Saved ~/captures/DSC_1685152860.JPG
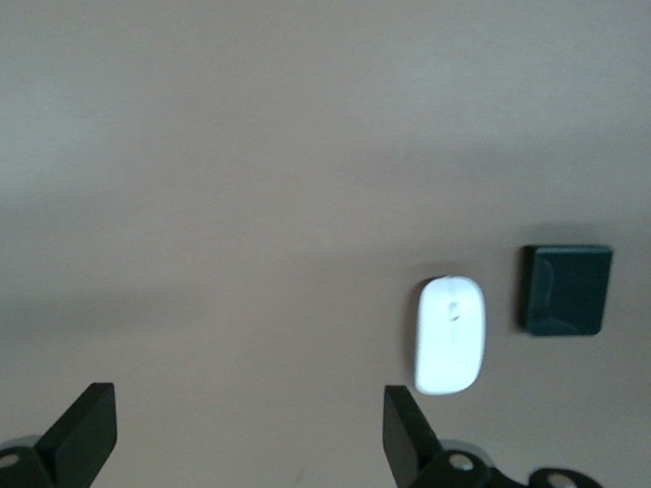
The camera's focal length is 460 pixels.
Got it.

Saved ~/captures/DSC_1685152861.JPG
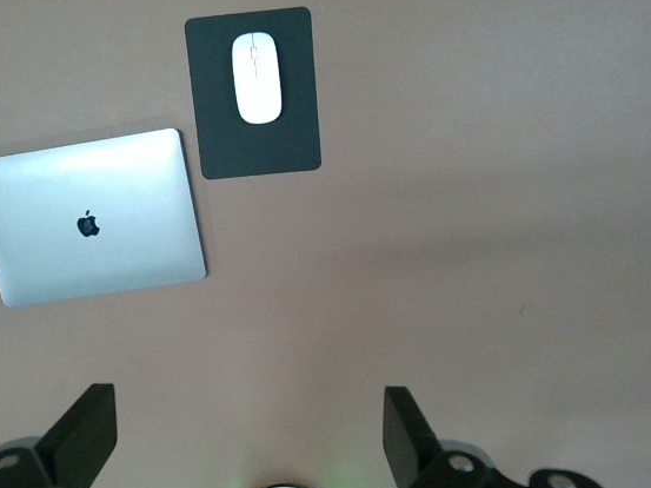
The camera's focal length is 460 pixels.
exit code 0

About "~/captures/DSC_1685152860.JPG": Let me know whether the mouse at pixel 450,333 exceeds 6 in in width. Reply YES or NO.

NO

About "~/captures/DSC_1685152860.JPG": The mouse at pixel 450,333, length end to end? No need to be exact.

Looks like 4 in.

